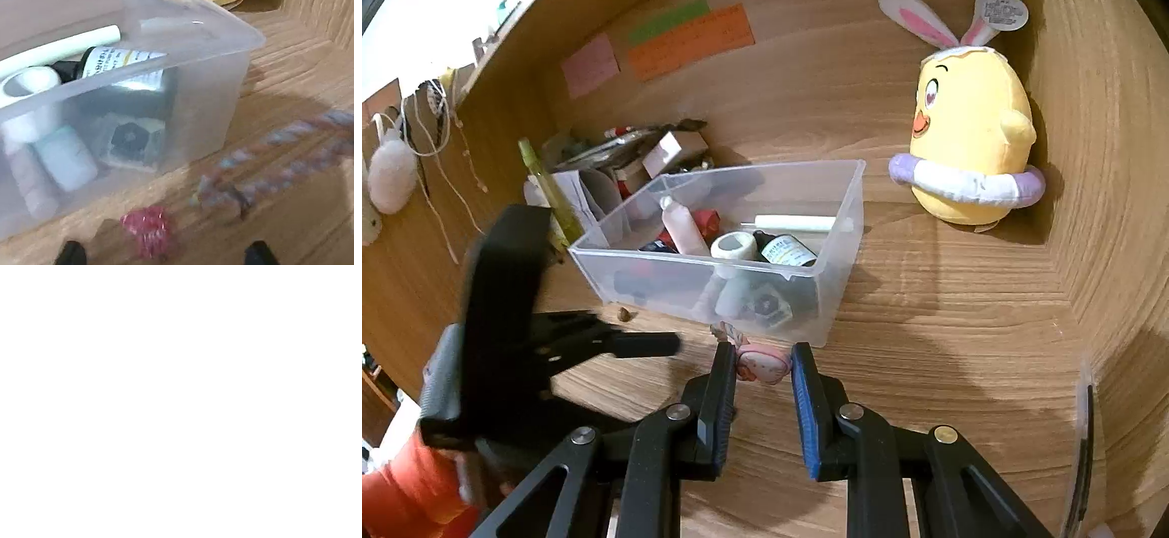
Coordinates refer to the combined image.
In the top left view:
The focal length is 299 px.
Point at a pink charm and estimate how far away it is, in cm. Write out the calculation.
Pixel: (149, 233)
Opposite edges: (134, 242), (173, 220)
Size in the image = sqrt((173 - 134)^2 + (242 - 220)^2) = 45 px
Actual size ≈ 2.2 cm
Depth = focal length * actual size / size in the image = 299 * 2.2 / 45 = 14.6 cm
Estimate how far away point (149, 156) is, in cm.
14.3
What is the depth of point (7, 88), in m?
0.142
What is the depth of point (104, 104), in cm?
10.1
